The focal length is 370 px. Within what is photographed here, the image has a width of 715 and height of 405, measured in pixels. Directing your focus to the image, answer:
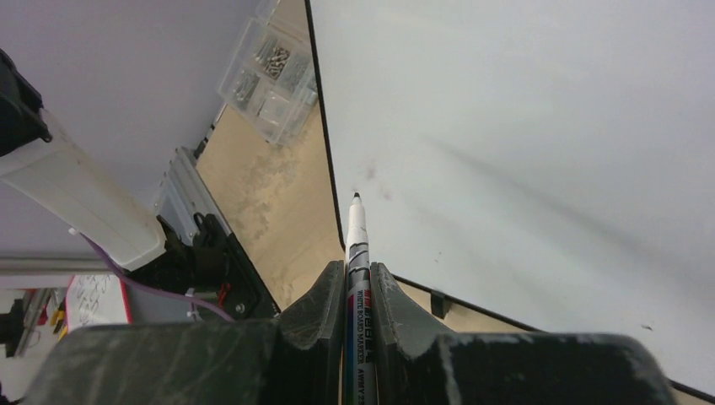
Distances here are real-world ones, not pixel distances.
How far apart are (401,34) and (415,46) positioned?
0.013 meters

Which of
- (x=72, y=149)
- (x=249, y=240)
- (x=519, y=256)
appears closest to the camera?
(x=519, y=256)

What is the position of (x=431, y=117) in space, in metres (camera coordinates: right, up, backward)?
(0.048, 0.064, -0.261)

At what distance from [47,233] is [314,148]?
557mm

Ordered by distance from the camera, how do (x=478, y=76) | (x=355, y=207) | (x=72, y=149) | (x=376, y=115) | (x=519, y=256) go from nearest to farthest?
1. (x=355, y=207)
2. (x=478, y=76)
3. (x=519, y=256)
4. (x=376, y=115)
5. (x=72, y=149)

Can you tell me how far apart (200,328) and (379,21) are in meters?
0.263

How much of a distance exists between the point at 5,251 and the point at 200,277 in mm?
421

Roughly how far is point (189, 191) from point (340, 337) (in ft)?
2.192

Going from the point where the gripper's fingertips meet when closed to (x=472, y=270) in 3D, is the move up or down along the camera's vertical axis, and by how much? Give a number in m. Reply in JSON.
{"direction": "down", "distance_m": 0.025}

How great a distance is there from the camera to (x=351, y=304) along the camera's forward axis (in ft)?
0.400

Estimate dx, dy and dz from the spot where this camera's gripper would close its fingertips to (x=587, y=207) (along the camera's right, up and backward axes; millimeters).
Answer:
(135, 26, -69)

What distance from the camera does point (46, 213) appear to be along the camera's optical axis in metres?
0.645

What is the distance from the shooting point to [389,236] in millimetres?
343

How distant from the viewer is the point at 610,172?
7.97 inches

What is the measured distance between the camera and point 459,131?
9.90 inches

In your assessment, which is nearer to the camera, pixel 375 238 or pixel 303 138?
pixel 375 238

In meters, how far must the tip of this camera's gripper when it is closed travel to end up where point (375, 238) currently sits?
0.210

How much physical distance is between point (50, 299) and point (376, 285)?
1.636 m

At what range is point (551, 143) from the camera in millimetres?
217

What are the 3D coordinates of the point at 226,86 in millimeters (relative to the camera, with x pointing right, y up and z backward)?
(-231, 203, -609)

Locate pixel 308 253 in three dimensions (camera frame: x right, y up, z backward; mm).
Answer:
(-74, -61, -485)

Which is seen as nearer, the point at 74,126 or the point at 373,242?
the point at 373,242

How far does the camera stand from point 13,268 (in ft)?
2.146

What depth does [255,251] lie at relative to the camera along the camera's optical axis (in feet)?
1.816

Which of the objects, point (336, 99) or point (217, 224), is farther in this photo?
point (217, 224)

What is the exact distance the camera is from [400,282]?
0.365 meters

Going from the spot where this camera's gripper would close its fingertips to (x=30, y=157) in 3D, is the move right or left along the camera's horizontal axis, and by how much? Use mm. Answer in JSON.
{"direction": "left", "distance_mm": 281}
